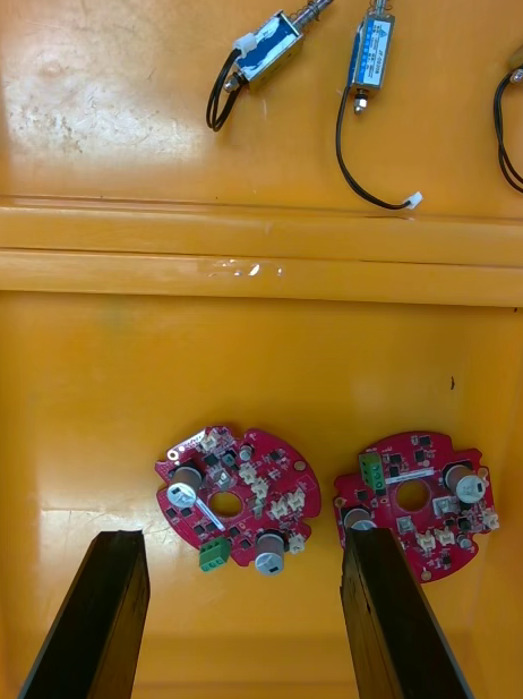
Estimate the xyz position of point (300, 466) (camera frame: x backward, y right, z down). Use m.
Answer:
(-0.243, 0.021, 0.063)

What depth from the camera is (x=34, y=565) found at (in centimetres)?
26.9

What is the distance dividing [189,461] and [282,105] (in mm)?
188

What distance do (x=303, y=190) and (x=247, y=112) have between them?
0.149ft

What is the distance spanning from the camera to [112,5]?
191mm

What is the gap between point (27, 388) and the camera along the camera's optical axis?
0.24 meters

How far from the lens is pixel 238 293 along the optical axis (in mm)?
165

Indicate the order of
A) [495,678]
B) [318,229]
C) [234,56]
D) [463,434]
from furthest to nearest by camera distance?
[495,678], [463,434], [234,56], [318,229]

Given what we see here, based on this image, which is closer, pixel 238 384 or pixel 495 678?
pixel 238 384

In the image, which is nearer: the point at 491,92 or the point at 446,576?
the point at 491,92

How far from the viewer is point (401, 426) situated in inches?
10.12

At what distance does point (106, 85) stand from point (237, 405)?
0.561 feet

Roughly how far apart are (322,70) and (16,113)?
14.5 centimetres

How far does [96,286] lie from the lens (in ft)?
0.53

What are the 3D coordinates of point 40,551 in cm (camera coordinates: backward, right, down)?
(-26.6, -13.3, 12.1)

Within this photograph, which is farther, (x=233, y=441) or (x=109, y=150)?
(x=233, y=441)

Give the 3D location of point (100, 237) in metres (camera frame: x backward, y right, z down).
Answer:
(-0.156, -0.058, -0.040)

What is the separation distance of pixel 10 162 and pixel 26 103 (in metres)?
0.03

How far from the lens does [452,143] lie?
216mm

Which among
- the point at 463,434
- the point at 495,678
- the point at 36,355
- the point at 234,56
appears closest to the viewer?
the point at 234,56

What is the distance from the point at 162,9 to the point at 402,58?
11.3 cm

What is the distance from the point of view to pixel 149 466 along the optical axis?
0.833 feet

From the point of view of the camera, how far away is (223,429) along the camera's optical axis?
0.24 metres
